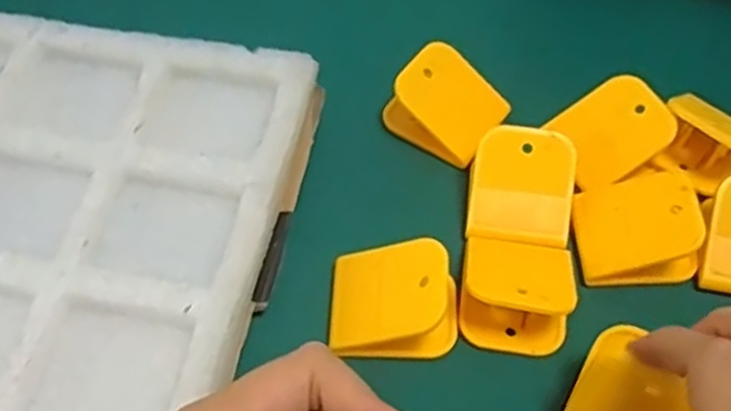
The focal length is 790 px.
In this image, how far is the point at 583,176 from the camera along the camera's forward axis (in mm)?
388

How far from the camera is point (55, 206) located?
34.9cm

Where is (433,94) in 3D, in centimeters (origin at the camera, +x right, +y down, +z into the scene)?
(3.4, -5.5, 40.7)

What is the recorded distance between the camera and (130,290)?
0.321m

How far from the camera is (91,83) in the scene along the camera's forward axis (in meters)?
0.392

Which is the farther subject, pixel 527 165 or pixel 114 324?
pixel 527 165

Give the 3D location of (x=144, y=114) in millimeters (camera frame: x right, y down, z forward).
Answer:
(-105, -42, 379)

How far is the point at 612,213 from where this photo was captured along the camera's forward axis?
1.216 ft

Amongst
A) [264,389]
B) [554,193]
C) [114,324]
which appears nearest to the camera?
[264,389]

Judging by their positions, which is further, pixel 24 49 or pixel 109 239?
pixel 24 49

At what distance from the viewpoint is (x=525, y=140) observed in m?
0.378

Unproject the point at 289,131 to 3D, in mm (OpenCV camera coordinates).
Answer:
(-36, -34, 372)

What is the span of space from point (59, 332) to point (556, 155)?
23.5cm

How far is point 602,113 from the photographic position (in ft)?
1.310

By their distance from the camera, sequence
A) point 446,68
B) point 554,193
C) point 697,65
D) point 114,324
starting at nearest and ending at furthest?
1. point 114,324
2. point 554,193
3. point 446,68
4. point 697,65

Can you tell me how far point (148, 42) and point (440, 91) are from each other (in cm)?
14.9

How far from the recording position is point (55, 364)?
313 mm

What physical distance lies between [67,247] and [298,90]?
5.13 inches

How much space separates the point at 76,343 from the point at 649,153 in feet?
0.908

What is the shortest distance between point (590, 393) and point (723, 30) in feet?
0.936

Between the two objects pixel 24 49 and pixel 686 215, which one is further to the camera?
pixel 24 49

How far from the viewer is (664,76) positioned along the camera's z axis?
498mm

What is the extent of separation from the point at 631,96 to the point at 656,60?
11.7 centimetres
